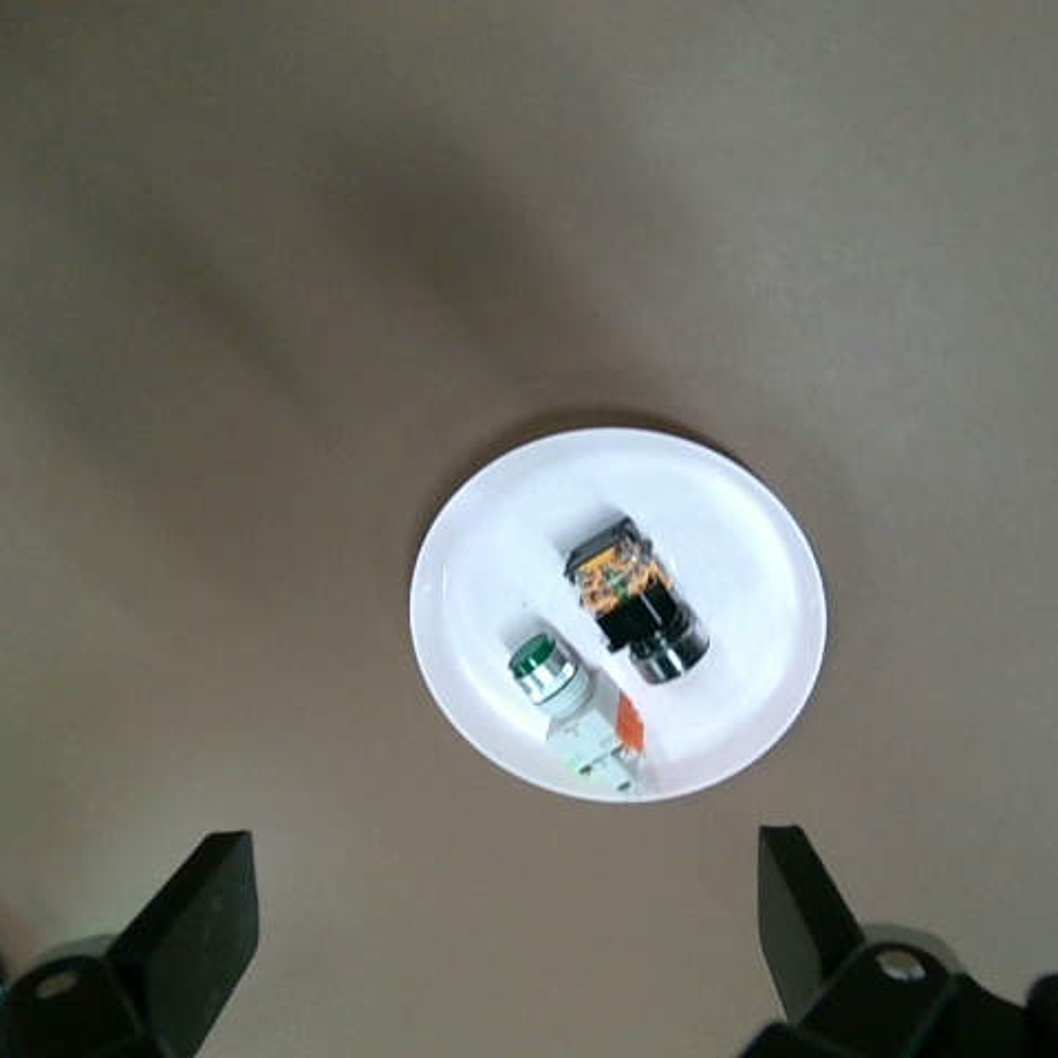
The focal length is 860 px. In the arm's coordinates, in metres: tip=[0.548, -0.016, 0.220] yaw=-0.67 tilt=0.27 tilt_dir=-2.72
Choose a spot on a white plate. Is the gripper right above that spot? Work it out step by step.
White plate: at (486, 585)
Where the gripper would land: (596, 492)
Error right in the picture ≈ -0.051 m
Error up in the picture ≈ -0.045 m
Picture right, in the arm's axes = (cos(yaw), sin(yaw)) = (cos(-0.67), sin(-0.67)) = (0.784, -0.621)
Picture up, in the arm's axes = (-sin(yaw), cos(yaw)) = (0.621, 0.784)
Move = error right × picture right + error up × picture up = -0.051 × (0.784, -0.621) + (-0.045) × (0.621, 0.784) = (-0.068, -0.004) m
Goal = tip + move = (0.548, -0.016) + (-0.068, -0.004) = (0.480, -0.020) m
Distance to move = √((-0.068)² + (-0.004)²) = 0.068 m
Lined up (within 0.02 m)? 0.068 ≥ 0.02, so no
